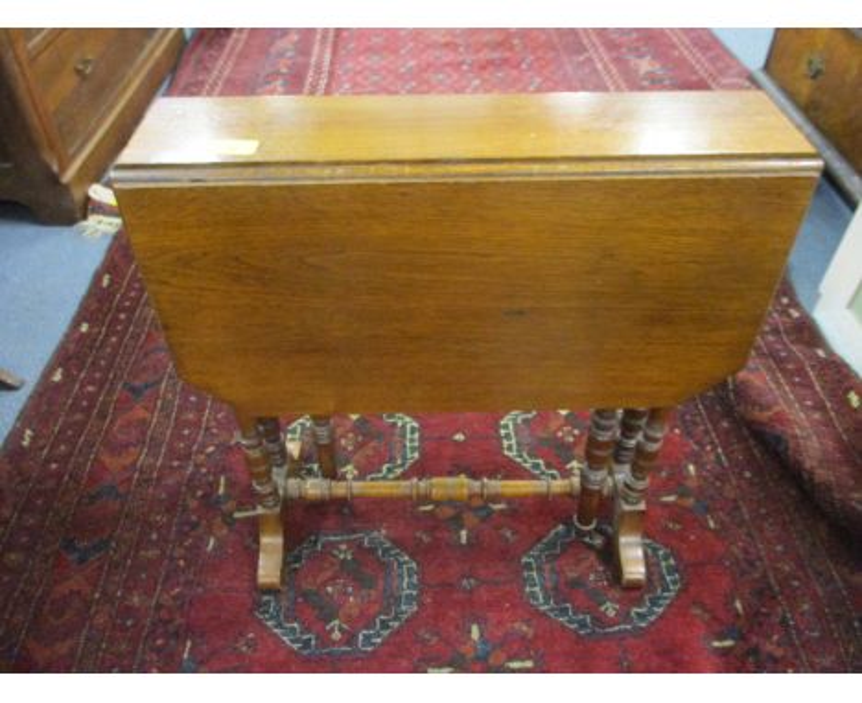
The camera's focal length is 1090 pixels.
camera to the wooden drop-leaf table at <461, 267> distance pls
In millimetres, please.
Approximately 1246 mm.
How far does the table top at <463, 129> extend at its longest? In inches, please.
Approximately 29.6 in.
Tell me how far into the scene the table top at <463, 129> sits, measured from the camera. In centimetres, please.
Approximately 124.3 cm.
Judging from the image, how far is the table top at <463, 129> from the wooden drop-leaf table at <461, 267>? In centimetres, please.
Approximately 15.7 cm.
